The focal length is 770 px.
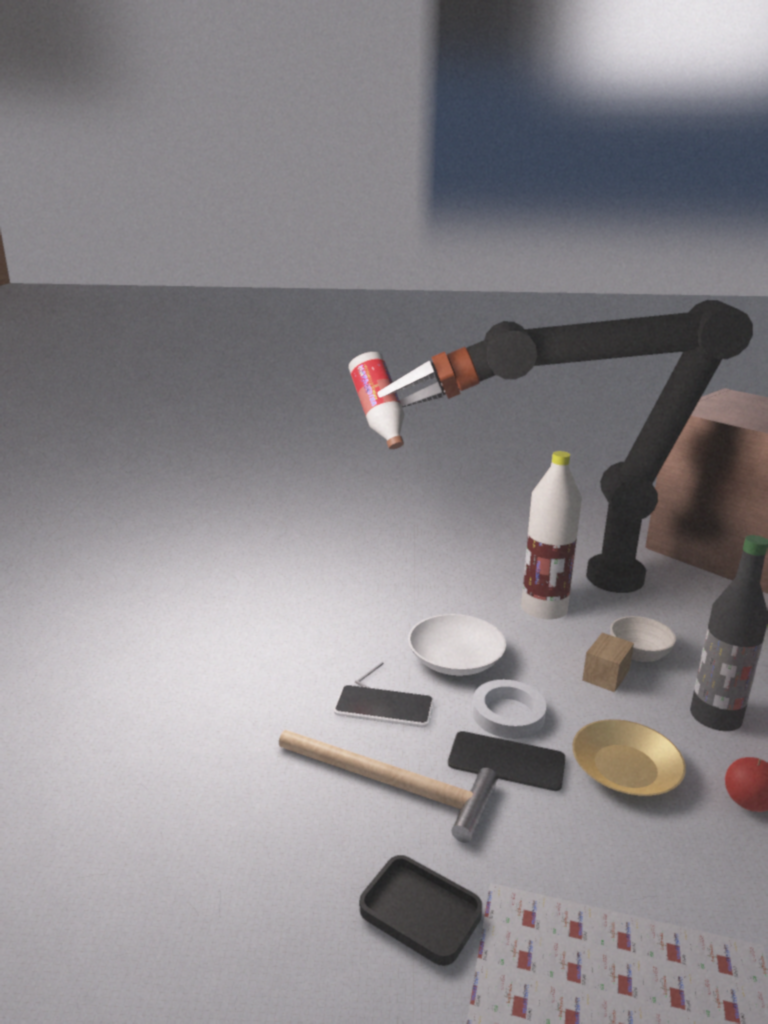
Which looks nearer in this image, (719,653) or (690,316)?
(719,653)

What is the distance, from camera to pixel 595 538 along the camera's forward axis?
68.77 inches

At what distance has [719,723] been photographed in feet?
3.755

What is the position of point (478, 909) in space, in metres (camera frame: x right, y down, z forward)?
(0.105, 0.440, 0.849)

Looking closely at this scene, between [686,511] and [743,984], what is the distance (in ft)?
3.239

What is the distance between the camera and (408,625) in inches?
55.29

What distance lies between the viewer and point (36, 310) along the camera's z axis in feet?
14.386

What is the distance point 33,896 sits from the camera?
875mm

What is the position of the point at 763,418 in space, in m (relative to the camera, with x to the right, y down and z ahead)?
(0.757, -0.187, 1.530)

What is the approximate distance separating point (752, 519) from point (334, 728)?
0.930 metres

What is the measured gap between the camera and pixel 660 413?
1403 millimetres

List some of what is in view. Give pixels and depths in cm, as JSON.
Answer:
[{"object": "bottle", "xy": [733, 644], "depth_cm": 109.0}, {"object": "hammer", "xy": [404, 780], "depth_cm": 101.9}]

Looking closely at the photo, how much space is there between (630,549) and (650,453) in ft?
0.658

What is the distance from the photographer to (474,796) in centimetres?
98.8

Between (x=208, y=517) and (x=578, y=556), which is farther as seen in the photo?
(x=208, y=517)

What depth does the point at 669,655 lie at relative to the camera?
132.7 centimetres

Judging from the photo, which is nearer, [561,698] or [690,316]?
[561,698]

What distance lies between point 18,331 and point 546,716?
3581 mm
